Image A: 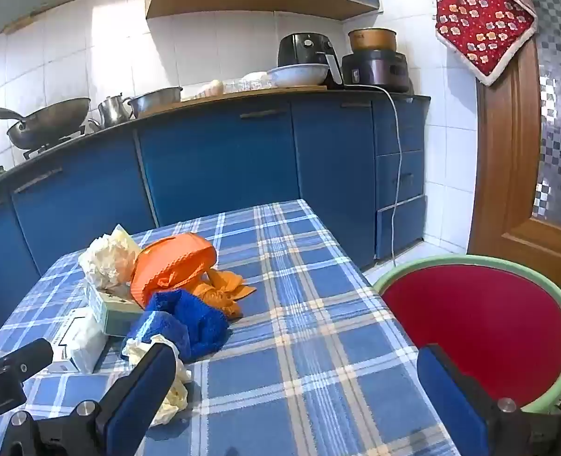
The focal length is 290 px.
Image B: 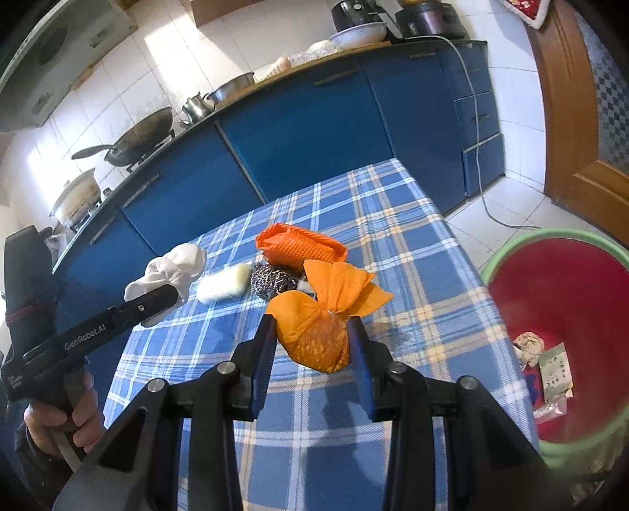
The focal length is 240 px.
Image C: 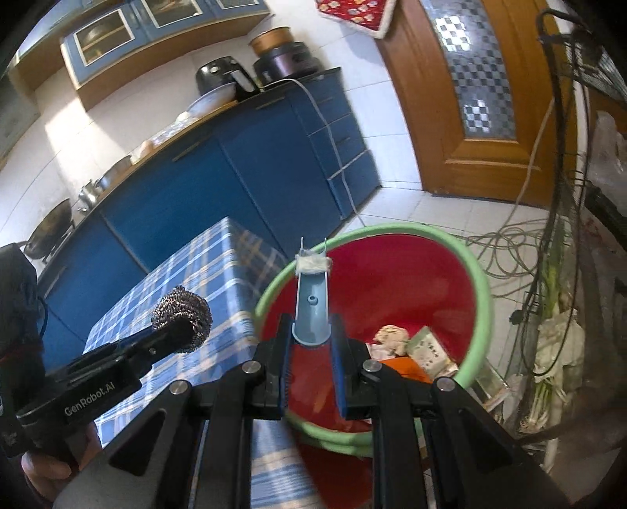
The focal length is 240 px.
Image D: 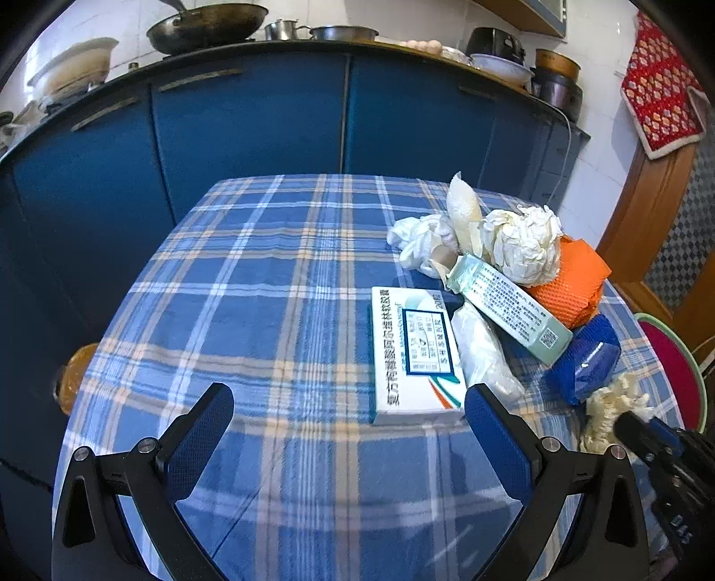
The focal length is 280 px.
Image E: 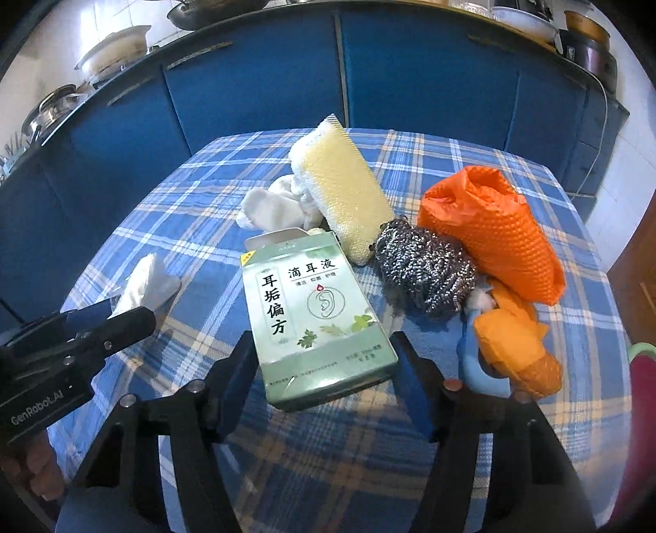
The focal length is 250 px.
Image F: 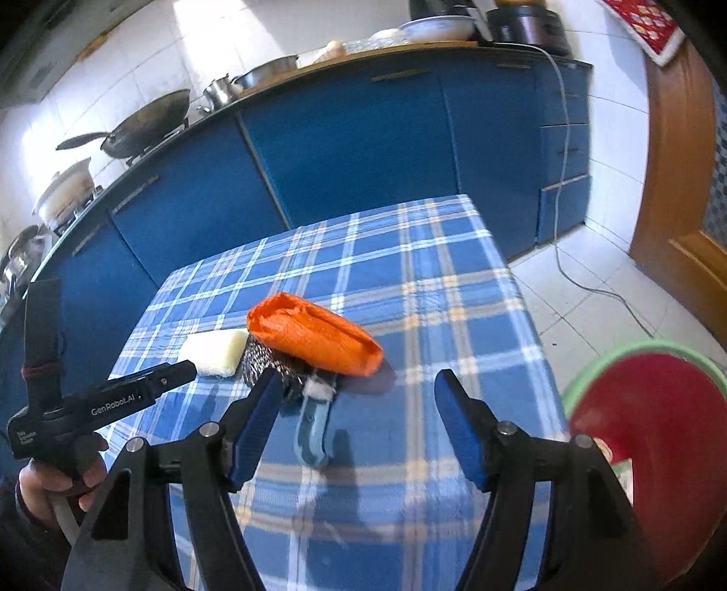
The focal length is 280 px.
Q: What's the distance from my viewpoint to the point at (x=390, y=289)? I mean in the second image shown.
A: About 20.7 cm
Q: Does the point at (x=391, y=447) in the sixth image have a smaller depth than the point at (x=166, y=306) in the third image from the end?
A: Yep
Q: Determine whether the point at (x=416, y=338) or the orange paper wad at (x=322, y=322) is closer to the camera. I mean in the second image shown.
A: The orange paper wad at (x=322, y=322)
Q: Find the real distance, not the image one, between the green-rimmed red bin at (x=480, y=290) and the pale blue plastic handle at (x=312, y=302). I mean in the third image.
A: About 13.5 cm
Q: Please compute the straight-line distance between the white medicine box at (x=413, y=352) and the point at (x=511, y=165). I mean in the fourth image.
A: About 93.7 cm
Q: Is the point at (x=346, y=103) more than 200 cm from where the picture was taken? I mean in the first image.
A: Nope
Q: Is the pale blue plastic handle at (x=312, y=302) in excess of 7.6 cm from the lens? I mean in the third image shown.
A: Yep
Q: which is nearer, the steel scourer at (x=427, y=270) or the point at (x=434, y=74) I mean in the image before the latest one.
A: The steel scourer at (x=427, y=270)
